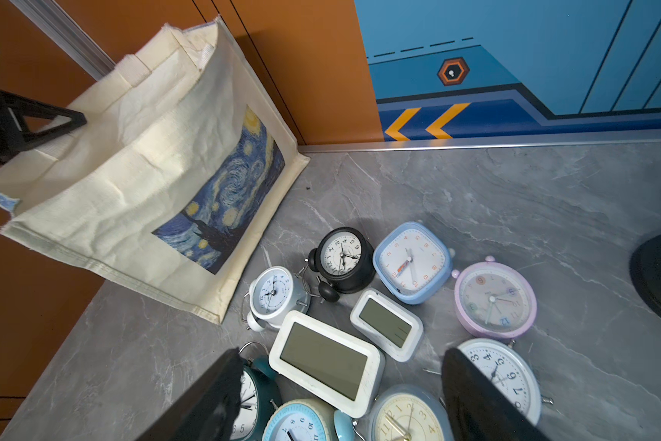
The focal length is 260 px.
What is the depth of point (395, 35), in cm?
40.2
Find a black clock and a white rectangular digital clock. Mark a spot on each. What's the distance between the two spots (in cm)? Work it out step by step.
Black clock: at (340, 259), depth ≈ 38.6 cm
White rectangular digital clock: at (325, 359), depth ≈ 31.2 cm
Difference across the image ≈ 10.4 cm
Depth difference = 38.6 - 31.2 = 7.4 cm
Straight-line distance = sqrt(difference across the image^2 + depth difference^2) = sqrt(10.4^2 + 7.4^2) = 12.8 cm
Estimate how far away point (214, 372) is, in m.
0.08
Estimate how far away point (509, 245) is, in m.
0.35
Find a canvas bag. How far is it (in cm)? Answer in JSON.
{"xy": [147, 198], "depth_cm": 31.0}
